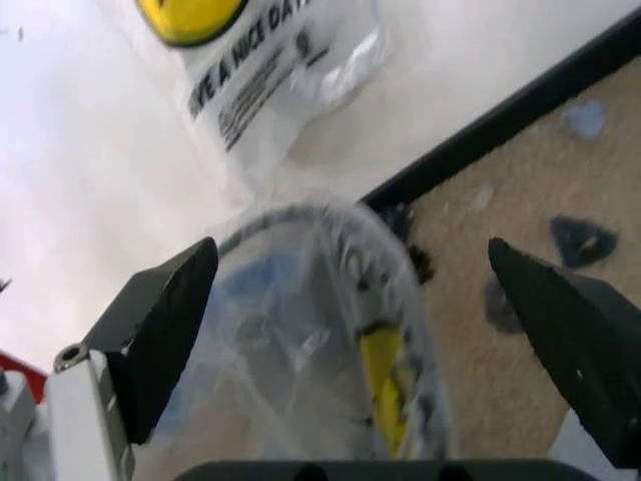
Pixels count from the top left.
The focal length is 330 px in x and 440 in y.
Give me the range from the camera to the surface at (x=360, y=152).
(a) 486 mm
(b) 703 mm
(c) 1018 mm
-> a
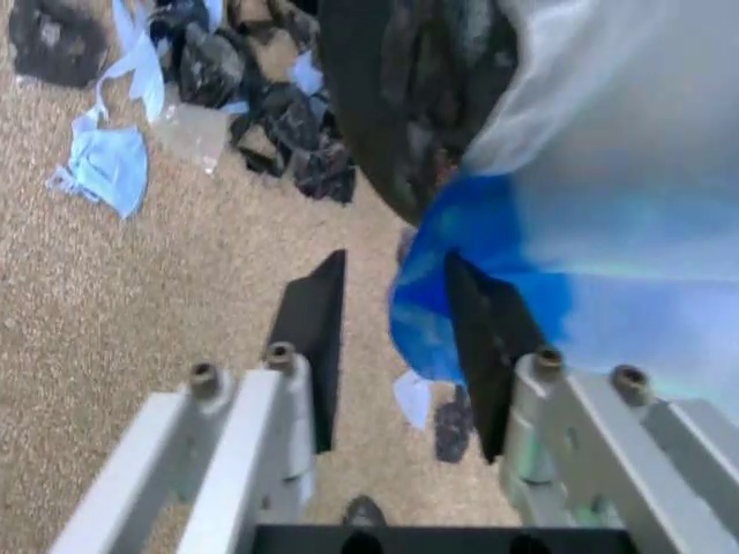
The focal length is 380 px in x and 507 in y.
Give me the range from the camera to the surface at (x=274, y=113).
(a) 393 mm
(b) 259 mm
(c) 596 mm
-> a
